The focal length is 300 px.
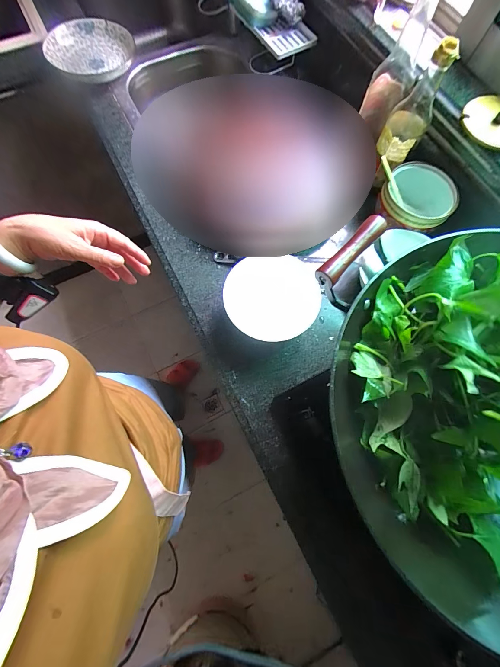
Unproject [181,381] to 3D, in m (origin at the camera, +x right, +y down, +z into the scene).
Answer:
(-0.303, 0.211, 1.315)

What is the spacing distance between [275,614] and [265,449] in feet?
3.40

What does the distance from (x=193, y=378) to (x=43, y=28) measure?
1145 mm

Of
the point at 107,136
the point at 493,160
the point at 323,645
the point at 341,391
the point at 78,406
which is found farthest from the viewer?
the point at 323,645

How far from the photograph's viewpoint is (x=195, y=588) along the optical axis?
1134mm

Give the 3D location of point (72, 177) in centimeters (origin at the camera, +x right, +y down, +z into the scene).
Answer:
(-60.7, -53.3, 101.8)

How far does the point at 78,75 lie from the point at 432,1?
73.9 centimetres

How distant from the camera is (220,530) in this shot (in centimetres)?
120.7

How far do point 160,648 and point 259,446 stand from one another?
1.09 meters

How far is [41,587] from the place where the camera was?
15.2 cm

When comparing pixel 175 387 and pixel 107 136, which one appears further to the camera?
pixel 175 387

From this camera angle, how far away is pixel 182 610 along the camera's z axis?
3.597 ft

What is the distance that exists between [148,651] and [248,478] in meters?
0.63

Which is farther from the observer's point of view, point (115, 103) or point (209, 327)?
point (115, 103)

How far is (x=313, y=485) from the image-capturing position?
1.485 feet

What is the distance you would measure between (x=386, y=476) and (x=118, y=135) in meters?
0.83

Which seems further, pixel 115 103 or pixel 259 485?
pixel 259 485

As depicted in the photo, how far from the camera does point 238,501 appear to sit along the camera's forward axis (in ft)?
4.03

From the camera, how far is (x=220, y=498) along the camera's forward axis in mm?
1233

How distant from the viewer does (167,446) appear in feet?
1.40

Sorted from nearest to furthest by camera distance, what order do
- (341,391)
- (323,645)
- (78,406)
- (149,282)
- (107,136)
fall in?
1. (78,406)
2. (341,391)
3. (107,136)
4. (323,645)
5. (149,282)

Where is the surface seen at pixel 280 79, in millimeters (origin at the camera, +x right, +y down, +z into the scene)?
(87, -732, 859)

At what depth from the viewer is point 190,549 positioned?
1.19m
